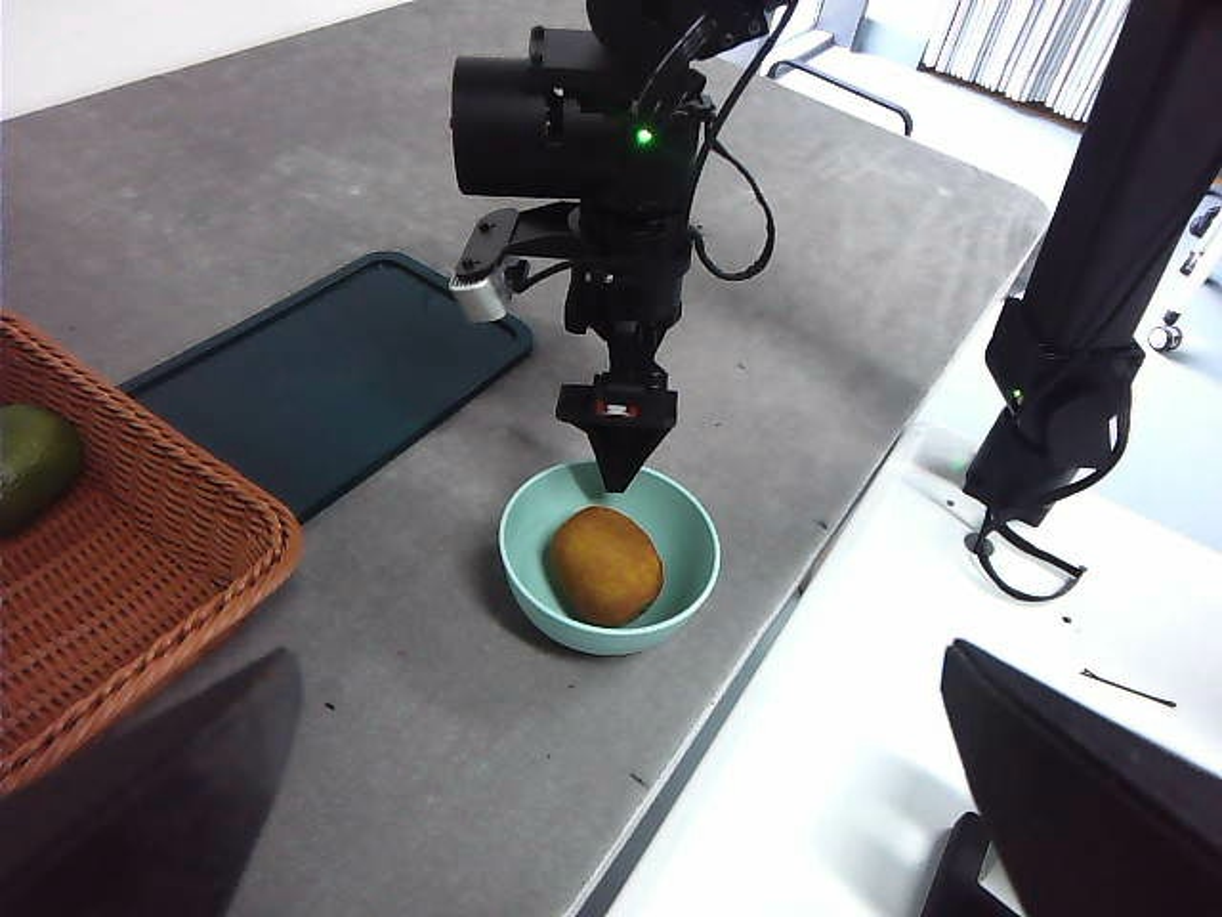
(1) Set the gripper width for the mint-green bowl @ (680, 530): how wide is it in mm? Tell me briefly.
Solution: roughly 117 mm
(2) How far is the mint-green bowl @ (680, 530) to the brown wicker basket @ (163, 545) in mm? Tell me briefly.
Solution: 282 mm
(3) which of the black tray @ (316, 390) and the brown wicker basket @ (163, 545) does the camera see from farther away
Tell me briefly.
Solution: The more distant is the black tray.
